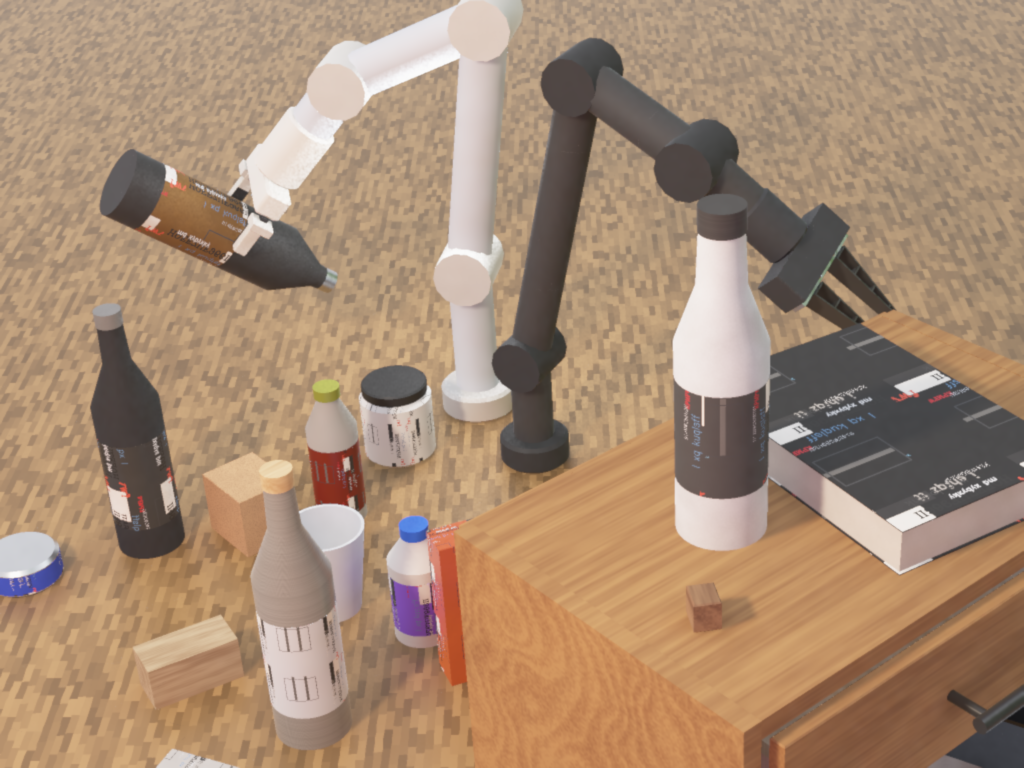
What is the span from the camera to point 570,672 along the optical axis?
3.627 ft

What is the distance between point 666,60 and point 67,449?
5.071ft

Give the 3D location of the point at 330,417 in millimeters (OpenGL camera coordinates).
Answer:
(-203, -38, -1952)

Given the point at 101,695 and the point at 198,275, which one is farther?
the point at 198,275

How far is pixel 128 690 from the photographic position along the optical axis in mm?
1785

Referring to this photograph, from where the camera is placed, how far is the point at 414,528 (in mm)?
1769

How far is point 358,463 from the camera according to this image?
1.992m

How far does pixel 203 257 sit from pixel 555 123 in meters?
0.534

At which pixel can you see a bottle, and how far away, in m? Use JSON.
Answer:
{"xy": [298, 622], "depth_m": 1.614}

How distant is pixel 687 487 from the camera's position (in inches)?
43.87

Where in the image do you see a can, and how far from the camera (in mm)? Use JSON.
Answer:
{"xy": [28, 564], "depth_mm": 1928}

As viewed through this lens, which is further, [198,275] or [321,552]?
[198,275]

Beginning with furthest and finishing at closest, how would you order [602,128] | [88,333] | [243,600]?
[602,128]
[88,333]
[243,600]

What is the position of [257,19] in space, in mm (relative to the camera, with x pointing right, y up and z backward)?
(-532, 761, -3641)

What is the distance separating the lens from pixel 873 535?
1106 mm

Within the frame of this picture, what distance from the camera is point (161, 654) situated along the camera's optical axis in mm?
1755

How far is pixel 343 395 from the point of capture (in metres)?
2.277

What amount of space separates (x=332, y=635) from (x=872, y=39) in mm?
2083

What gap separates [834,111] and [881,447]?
1.958m
